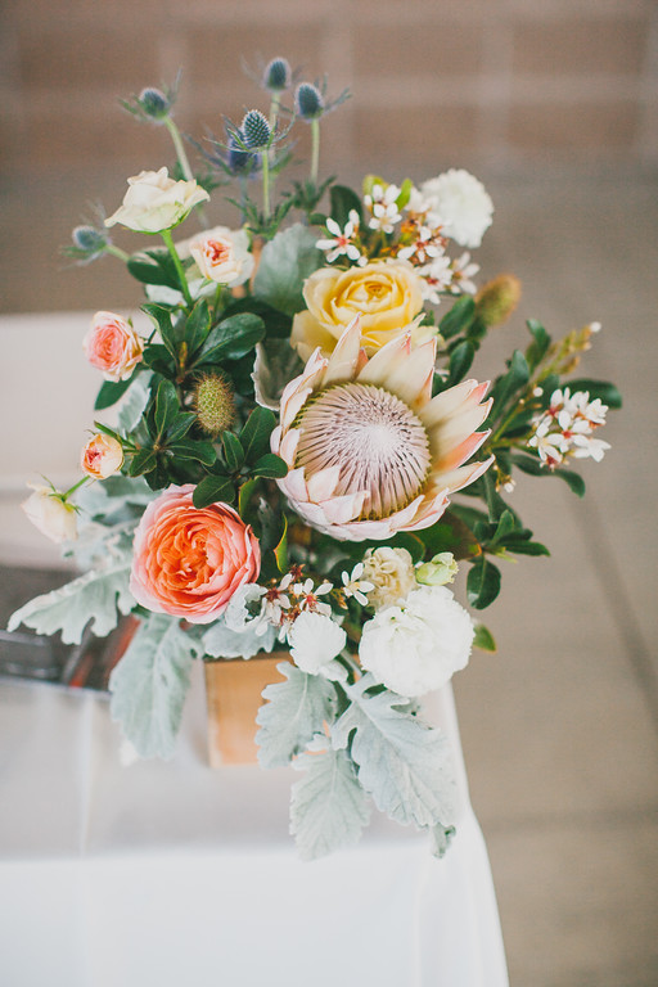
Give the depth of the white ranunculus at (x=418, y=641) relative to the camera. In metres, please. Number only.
0.673

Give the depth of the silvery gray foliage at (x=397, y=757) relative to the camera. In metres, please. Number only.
0.718

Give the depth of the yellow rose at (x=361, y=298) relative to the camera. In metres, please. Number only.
0.737

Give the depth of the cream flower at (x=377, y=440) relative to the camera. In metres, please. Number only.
0.692

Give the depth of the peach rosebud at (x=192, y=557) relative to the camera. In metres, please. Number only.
0.675

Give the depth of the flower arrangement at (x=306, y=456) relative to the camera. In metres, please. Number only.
0.693

